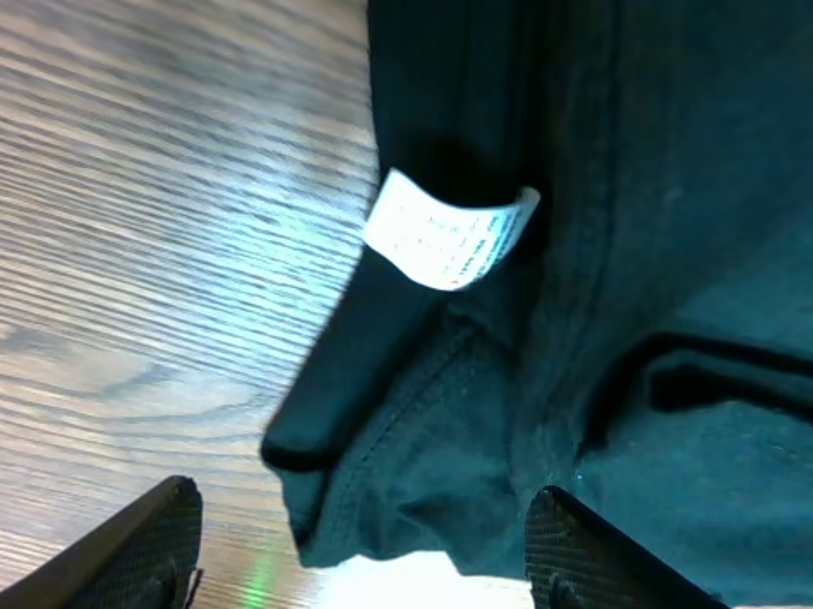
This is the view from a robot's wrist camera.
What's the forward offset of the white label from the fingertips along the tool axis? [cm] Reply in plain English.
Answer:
Around 3.3 centimeters to go.
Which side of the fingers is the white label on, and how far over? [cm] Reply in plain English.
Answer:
From here, 1.6 centimeters to the right.
